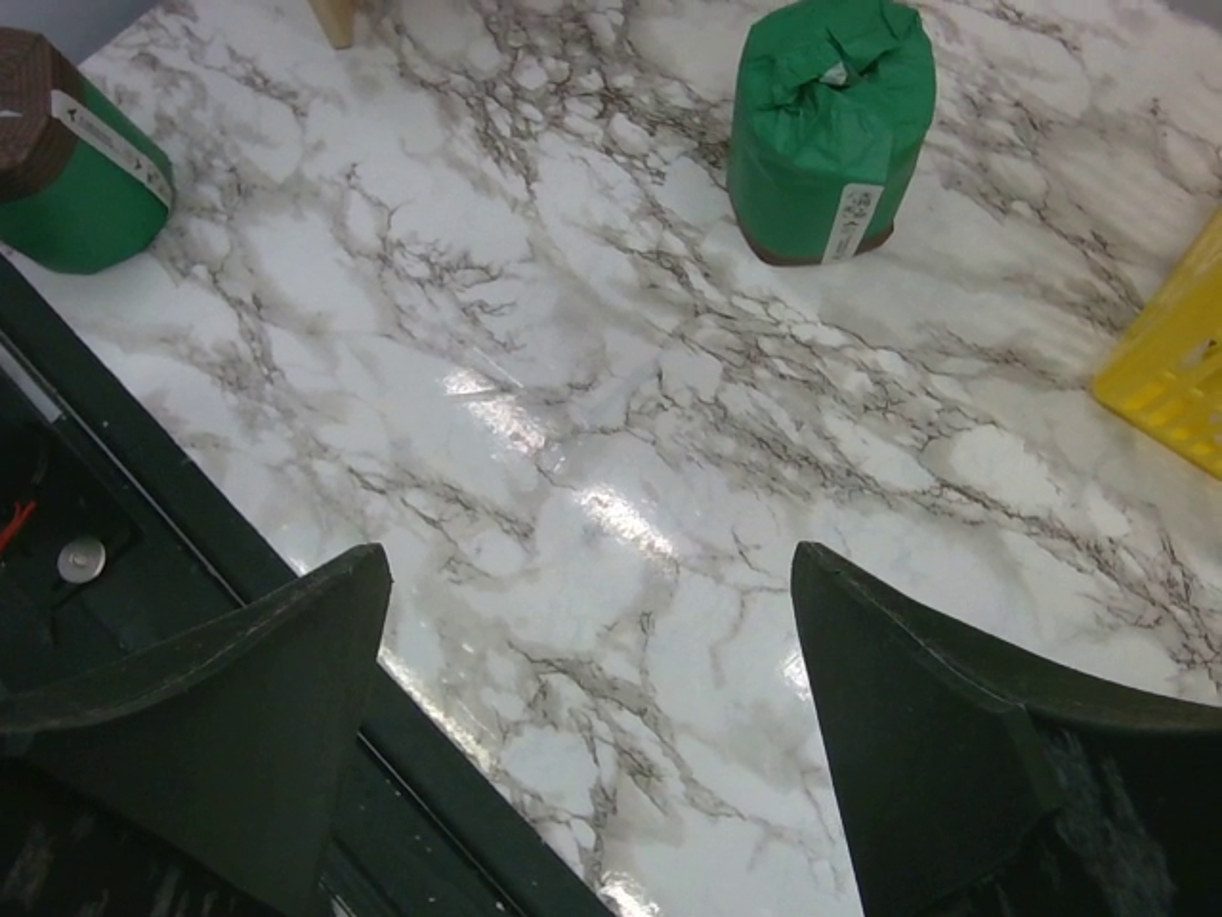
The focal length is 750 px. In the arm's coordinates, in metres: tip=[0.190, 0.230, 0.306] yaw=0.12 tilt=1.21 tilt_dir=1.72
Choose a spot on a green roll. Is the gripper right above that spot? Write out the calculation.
Green roll: pixel (837, 86)
Spot straight below the gripper: (639, 666)
Error right in the picture ≈ 0.112 m
Error up in the picture ≈ 0.280 m
Picture right, in the arm's axes = (cos(yaw), sin(yaw)) = (cos(0.12), sin(0.12)) = (0.993, 0.120)
Picture up, in the arm's axes = (-sin(yaw), cos(yaw)) = (-0.120, 0.993)
Move = error right × picture right + error up × picture up = 0.112 × (0.993, 0.120) + 0.280 × (-0.120, 0.993) = (0.078, 0.291) m
New position = tip + move = (0.190, 0.230) + (0.078, 0.291) = (0.268, 0.521) m
Length of the move = √(0.078² + 0.291²) = 0.301 m
Lined up (within 0.02 m)? 0.301 ≥ 0.02, so no
